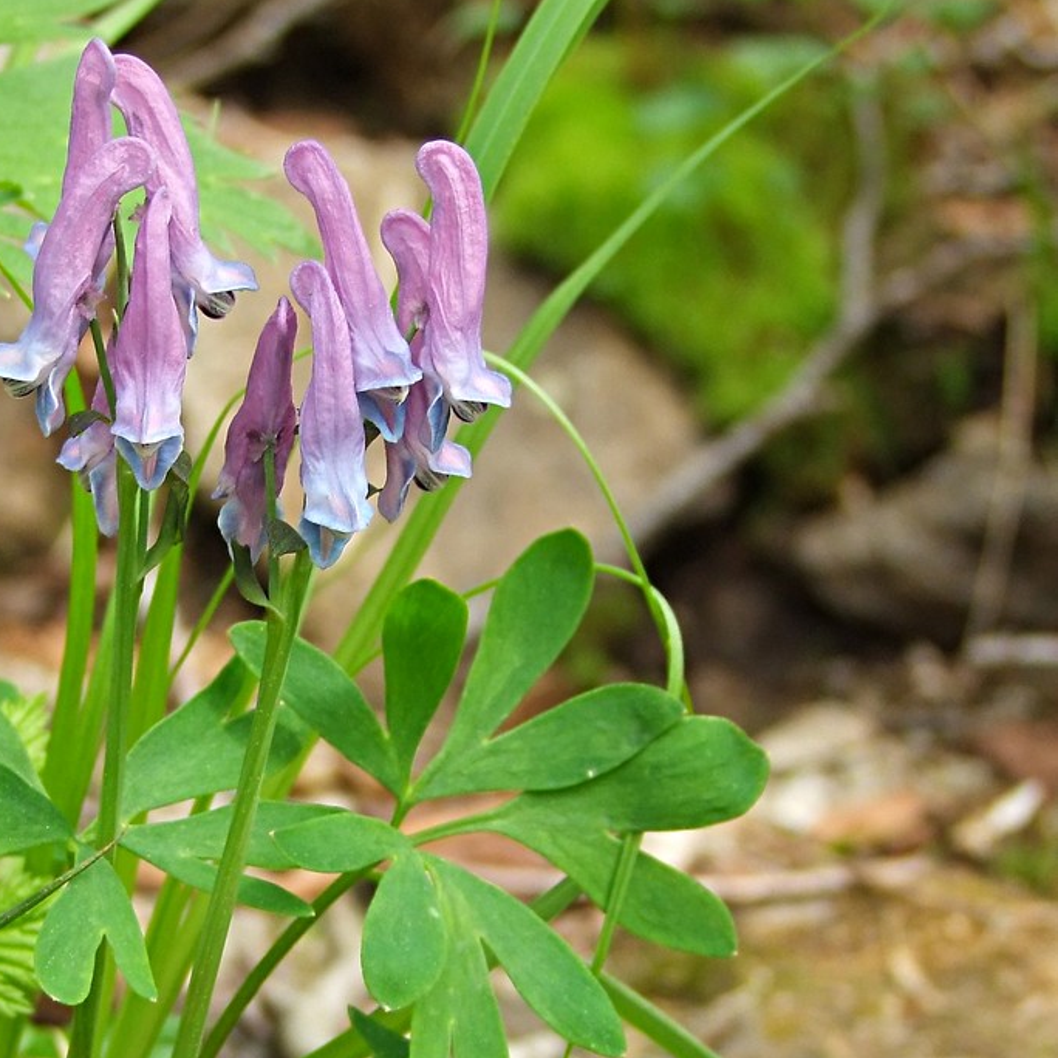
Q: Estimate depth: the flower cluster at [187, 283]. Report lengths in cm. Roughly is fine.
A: The flower cluster at [187, 283] sits about 19 cm away.
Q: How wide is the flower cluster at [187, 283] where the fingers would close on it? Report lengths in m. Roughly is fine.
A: It's about 0.03 m across.
